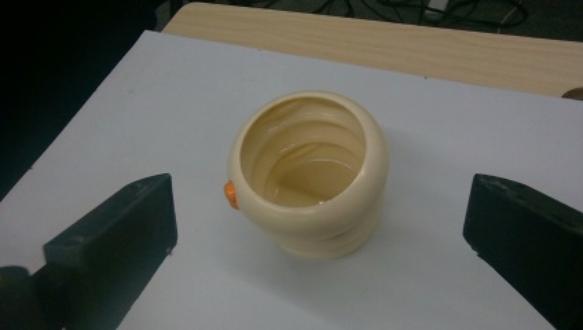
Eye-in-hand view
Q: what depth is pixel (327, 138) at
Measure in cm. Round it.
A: 23 cm
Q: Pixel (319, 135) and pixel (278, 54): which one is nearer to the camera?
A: Pixel (319, 135)
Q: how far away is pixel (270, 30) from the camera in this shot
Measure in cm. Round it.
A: 41 cm
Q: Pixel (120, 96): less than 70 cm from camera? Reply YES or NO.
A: YES
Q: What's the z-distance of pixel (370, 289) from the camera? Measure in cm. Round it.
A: 22 cm
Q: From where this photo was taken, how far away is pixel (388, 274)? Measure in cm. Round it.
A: 23 cm
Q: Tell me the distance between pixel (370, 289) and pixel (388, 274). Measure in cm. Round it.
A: 2 cm
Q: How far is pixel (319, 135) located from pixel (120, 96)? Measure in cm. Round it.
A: 29 cm
